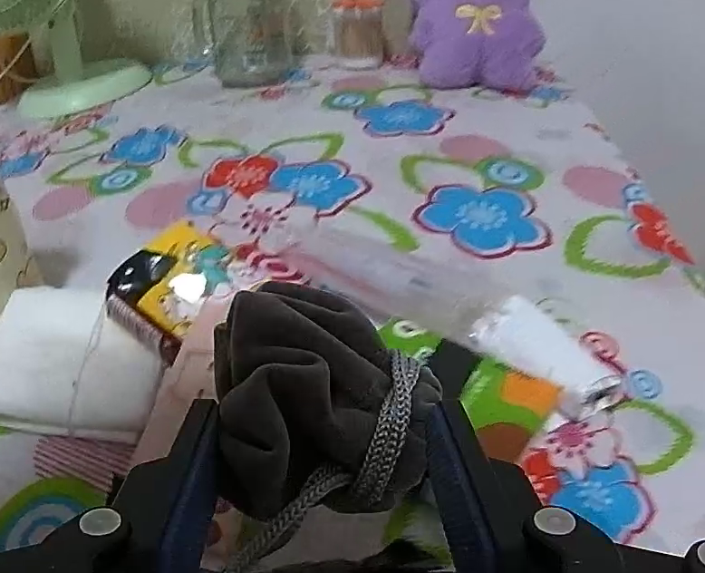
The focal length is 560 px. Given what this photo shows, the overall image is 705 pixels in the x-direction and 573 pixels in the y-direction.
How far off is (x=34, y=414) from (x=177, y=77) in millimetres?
529

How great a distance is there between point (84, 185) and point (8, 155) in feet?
0.520

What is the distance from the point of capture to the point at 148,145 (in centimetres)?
43.5

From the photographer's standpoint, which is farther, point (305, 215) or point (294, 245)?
point (305, 215)

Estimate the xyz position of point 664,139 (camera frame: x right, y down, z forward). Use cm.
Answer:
(43.4, -19.9, 66.7)

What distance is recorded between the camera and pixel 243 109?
49.5 centimetres

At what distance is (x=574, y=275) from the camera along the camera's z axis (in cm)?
27.3

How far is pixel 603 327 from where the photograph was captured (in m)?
0.240

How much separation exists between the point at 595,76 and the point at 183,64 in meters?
0.535

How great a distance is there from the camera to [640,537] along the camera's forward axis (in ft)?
0.514

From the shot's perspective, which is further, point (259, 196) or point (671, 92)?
point (671, 92)

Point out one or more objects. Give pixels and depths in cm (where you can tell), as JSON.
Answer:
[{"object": "grey braided cord", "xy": [392, 423]}, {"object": "dark grey velvety drawstring pouch", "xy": [304, 378], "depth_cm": 11.0}, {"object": "flower-print tablecloth", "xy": [474, 215], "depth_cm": 32.4}]

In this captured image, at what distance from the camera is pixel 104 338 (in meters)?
0.214

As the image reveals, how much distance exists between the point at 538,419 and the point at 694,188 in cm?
71.2

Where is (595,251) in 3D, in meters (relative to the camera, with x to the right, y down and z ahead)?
(0.136, -0.019, 0.290)

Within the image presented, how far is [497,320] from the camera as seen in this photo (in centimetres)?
22.7

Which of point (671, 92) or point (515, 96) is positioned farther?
point (671, 92)

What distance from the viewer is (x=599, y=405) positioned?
0.670 ft
